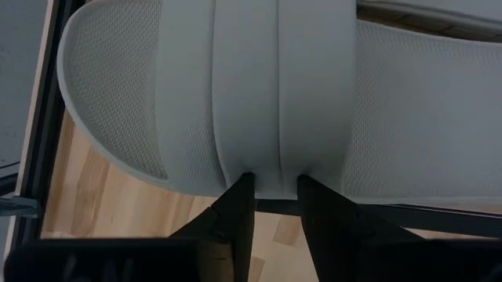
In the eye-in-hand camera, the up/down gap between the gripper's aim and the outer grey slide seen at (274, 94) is 38 mm up.
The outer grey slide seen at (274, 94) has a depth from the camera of 107 mm.
